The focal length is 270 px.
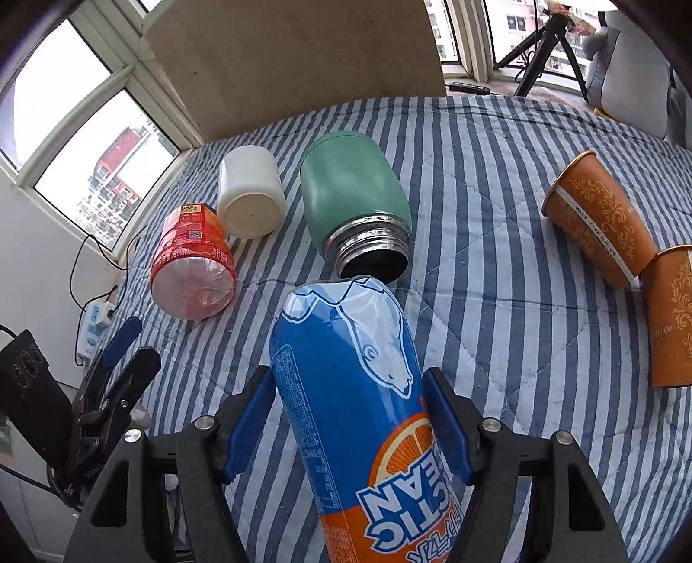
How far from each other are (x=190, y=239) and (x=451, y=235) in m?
0.21

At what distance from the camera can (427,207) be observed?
21.1 centimetres

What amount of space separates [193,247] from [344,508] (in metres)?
0.20

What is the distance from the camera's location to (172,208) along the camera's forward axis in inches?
16.54

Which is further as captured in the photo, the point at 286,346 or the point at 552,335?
the point at 552,335

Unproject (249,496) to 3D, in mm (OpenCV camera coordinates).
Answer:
(-75, 150, 153)

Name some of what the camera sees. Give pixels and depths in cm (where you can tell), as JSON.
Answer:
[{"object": "green flask", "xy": [354, 199], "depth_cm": 15.4}, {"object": "striped bedcover", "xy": [498, 303], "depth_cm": 15.9}, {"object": "power strip", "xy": [93, 329]}, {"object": "white cup", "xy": [251, 199], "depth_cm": 22.0}]

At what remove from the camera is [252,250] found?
263 millimetres

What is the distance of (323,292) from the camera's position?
100 millimetres

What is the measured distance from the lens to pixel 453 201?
0.673 feet

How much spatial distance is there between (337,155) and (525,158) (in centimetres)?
19.2

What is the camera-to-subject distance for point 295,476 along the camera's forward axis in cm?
15.3

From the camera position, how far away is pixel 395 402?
84 millimetres

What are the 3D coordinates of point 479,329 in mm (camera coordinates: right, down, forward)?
(85, 19, 157)

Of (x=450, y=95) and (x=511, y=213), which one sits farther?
(x=450, y=95)

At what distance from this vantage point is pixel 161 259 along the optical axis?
0.18m

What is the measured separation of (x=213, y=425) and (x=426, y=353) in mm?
130

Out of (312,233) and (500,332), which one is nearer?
(500,332)
